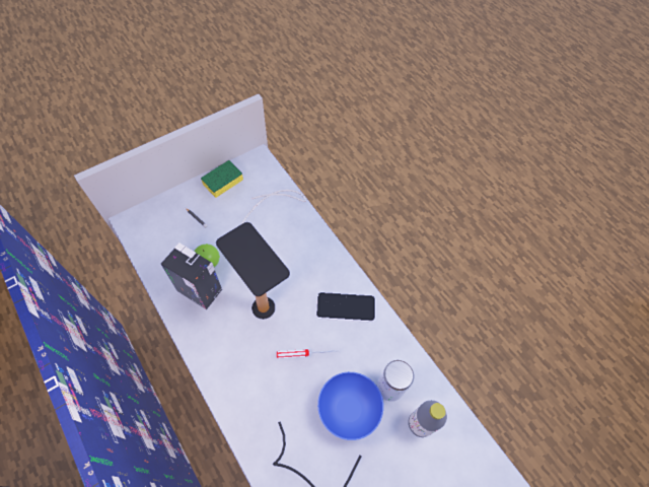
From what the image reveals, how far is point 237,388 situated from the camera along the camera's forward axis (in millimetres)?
1120

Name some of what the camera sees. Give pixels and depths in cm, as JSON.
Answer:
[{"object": "can", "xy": [395, 379], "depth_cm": 101.9}, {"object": "bottle", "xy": [427, 418], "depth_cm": 97.0}, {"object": "bowl", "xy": [350, 406], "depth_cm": 110.3}]

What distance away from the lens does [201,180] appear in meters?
1.374

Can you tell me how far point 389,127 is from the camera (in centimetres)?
237.5

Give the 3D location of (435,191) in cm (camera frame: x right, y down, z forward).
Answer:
(50.9, -24.0, 219.4)

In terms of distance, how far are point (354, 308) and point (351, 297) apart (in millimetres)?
31

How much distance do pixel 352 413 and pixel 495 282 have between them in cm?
111.6

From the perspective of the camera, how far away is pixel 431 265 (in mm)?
2009

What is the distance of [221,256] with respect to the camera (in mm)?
1286

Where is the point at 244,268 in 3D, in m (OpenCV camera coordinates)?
(-0.159, 0.050, 0.956)

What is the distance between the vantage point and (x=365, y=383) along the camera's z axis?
1102 millimetres

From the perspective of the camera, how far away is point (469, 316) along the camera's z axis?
190.4cm

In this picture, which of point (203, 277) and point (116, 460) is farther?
point (203, 277)

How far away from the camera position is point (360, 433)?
1056 mm

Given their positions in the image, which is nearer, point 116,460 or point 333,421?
point 116,460

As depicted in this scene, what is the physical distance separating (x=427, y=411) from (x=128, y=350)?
3.728ft

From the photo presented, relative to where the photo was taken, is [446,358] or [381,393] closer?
[381,393]

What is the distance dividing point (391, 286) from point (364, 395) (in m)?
0.884
